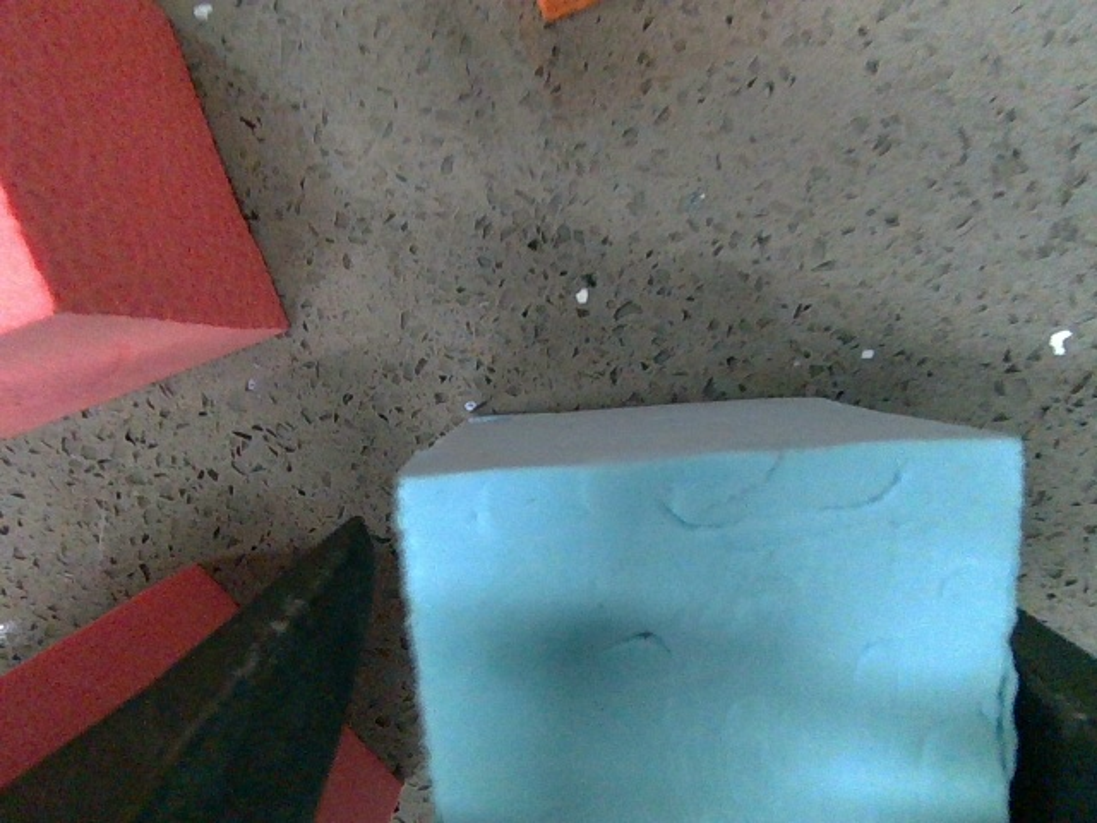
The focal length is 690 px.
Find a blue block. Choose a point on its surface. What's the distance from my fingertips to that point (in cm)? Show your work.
Where the fingertips would meet: pixel (607, 565), depth ≈ 10.2 cm
Blue block: pixel (707, 612), depth ≈ 6.4 cm
Ahead = object depth − fingertip depth = 6.4 − 10.2 = -3.8 cm
Right of the fingertips ≈ 0.6 cm
Down from the fingertips ≈ -0.3 cm
Total distance = √(ahead² + right² + down²) = √((-3.8)² + 0.6² + (-0.3)²) = 3.9 cm
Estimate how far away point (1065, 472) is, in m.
0.123
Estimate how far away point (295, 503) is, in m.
0.124
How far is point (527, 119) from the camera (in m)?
0.119
